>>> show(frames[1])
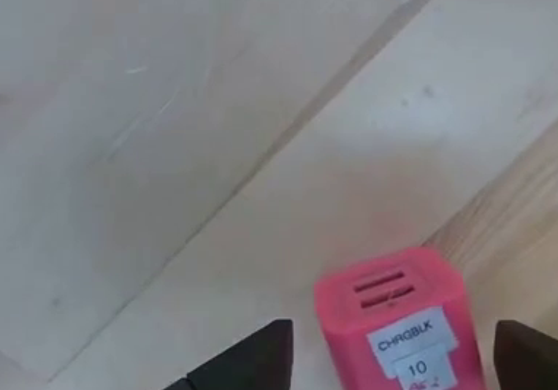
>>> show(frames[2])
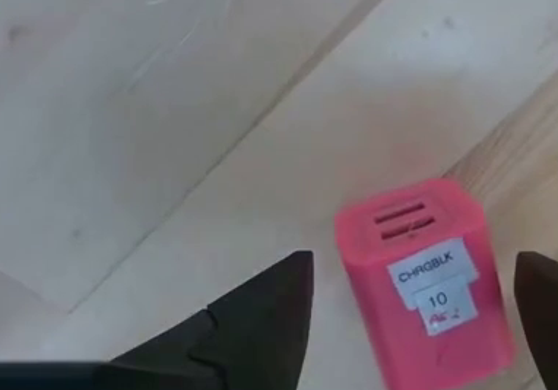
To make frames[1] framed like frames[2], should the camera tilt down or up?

down

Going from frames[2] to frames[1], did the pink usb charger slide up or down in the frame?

down

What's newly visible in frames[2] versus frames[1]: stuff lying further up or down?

down

